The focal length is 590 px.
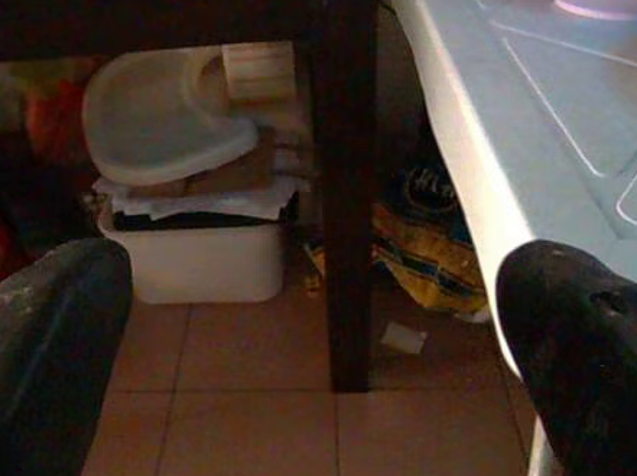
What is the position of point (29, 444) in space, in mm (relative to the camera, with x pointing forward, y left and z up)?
(62, 31, -22)

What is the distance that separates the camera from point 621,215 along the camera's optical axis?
0.623 feet

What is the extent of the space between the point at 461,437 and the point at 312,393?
0.754ft

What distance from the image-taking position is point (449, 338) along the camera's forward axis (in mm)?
995

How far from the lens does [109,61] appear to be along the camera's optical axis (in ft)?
3.827

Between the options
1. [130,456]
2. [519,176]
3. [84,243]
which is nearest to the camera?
[84,243]

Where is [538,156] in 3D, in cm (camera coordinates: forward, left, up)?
(21.8, -7.8, 2.9)

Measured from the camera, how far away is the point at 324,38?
527 millimetres

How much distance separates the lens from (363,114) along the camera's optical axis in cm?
58.8

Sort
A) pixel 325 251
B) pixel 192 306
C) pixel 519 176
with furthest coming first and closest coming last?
pixel 192 306
pixel 325 251
pixel 519 176

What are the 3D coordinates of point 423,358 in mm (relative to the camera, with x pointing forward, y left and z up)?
(970, -169, -195)

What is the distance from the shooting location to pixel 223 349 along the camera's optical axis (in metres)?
1.003

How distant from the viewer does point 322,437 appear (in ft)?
2.897

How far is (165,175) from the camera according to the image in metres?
0.927

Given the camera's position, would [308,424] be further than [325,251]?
Yes

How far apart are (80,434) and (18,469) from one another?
0.051ft

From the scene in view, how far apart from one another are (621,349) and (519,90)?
20.6 centimetres

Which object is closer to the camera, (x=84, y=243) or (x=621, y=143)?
(x=84, y=243)

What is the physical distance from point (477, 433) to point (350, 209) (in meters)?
0.419

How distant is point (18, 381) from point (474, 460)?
2.886 ft

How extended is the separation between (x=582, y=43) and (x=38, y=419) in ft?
0.950

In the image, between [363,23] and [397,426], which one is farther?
[397,426]

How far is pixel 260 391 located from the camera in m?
0.943
